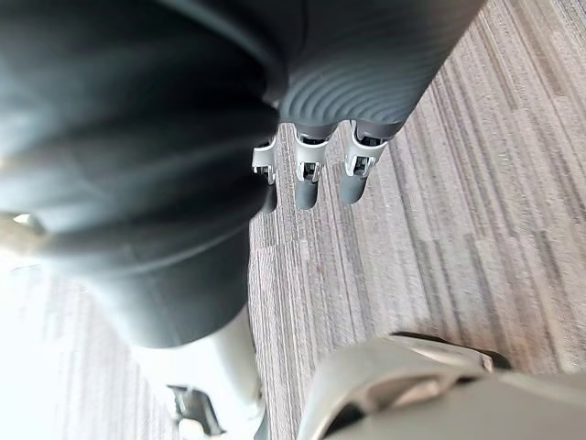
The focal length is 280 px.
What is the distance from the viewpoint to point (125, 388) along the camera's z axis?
0.800 metres

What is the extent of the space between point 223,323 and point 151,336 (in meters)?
0.016

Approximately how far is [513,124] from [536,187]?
147 mm

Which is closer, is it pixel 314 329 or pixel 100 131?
pixel 100 131

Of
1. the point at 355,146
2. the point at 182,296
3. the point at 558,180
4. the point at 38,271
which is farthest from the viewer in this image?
the point at 38,271

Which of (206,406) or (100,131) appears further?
(206,406)

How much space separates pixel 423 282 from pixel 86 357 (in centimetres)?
106.5

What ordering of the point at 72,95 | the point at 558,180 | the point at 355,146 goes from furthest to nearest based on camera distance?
the point at 558,180, the point at 355,146, the point at 72,95

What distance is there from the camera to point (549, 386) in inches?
8.43

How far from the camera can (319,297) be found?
2.006ft

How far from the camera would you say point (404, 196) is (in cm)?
61.4

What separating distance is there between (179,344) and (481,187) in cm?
67.9

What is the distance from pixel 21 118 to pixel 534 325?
69.9 cm

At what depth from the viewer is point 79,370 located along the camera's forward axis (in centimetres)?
92.9

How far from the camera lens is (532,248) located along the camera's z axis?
52.6 centimetres

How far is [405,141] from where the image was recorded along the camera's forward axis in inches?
25.56

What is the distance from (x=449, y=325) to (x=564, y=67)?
0.611 meters

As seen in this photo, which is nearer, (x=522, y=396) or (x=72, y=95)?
(x=72, y=95)

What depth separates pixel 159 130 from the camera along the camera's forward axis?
47 millimetres

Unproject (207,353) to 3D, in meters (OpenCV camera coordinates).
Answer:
(-0.018, 0.029, 0.065)

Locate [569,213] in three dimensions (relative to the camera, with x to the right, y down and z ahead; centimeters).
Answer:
(53.9, -3.4, 51.9)

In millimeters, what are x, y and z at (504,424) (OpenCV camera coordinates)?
(120, 106, 149)

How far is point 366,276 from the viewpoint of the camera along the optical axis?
0.590 metres
